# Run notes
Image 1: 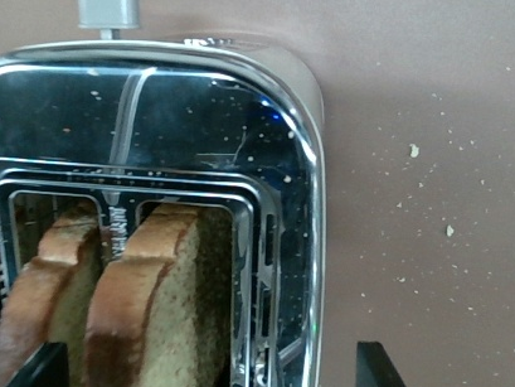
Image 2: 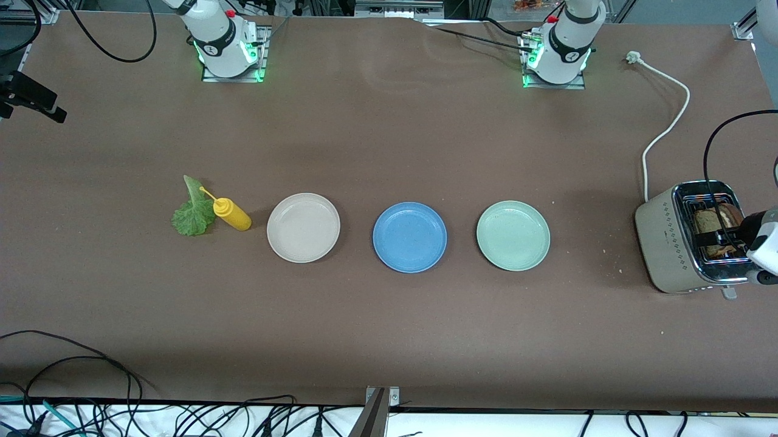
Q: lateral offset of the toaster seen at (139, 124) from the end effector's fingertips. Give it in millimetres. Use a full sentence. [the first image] The left/right gap between the gripper fingers and the toaster seen at (139, 124) measures 27 mm to the left.
